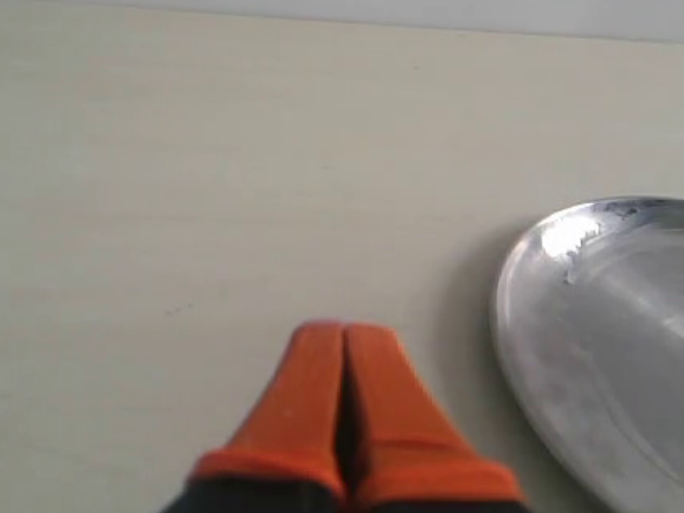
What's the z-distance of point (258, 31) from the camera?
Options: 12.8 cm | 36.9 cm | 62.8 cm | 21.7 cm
62.8 cm
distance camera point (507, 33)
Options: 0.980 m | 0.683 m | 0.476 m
0.683 m
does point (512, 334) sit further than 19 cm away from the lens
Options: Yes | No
Yes
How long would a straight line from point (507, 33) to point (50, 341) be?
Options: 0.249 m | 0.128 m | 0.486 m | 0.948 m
0.486 m
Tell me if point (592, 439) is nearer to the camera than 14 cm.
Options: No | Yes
No
